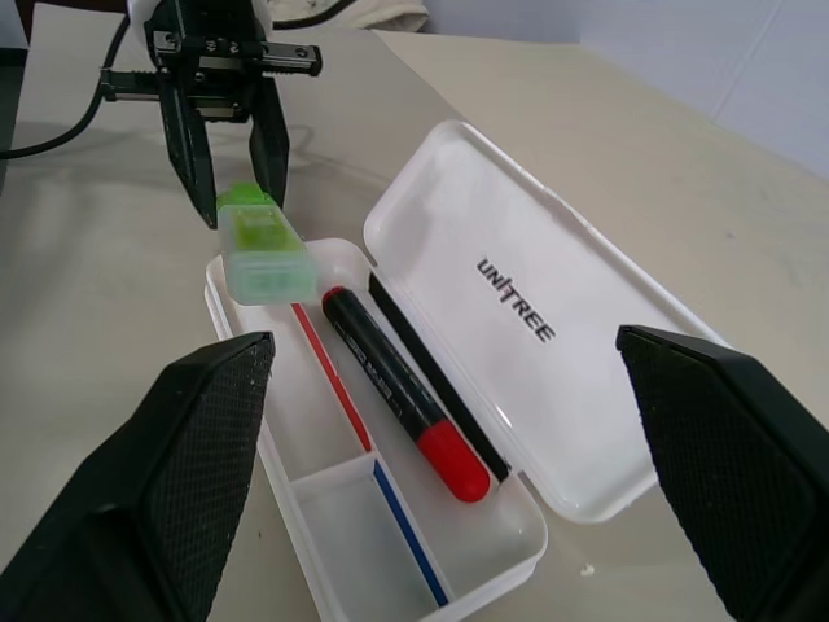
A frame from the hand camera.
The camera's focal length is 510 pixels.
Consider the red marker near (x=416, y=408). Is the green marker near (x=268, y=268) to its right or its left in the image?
Left.

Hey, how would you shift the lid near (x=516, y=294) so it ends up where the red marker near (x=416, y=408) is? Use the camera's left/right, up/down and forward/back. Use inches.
Left by 1.8 inches, down by 2.0 inches and back by 0.3 inches.

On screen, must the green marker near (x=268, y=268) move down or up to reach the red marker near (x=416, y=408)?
Down.

